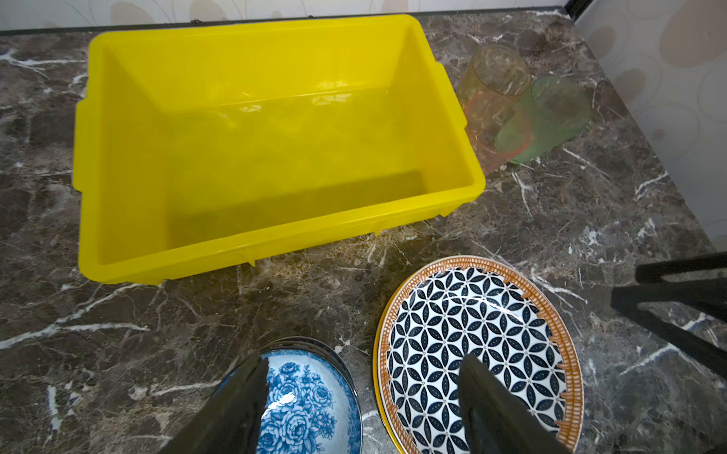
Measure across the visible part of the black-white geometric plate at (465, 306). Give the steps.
Physical size ≈ 20.7 cm
Edges: (375, 357), (574, 350)
Size in the image = sqrt((574 - 375)^2 + (357 - 350)^2) = 199 px
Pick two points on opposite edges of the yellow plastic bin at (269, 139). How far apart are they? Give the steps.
Physical size ≈ 37.0 cm
Edges: (74, 162), (466, 136)
Size in the image = sqrt((466 - 74)^2 + (162 - 136)^2) = 393 px
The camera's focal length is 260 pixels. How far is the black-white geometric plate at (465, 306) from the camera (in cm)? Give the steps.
Depth = focal length * physical size / size in the image = 260 * 20.7 / 199 = 27.0 cm
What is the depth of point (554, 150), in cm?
42.0
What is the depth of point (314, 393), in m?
0.230
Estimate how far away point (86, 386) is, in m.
0.251
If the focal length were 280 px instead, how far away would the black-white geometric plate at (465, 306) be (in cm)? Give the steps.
Depth = focal length * physical size / size in the image = 280 * 20.7 / 199 = 29.1 cm
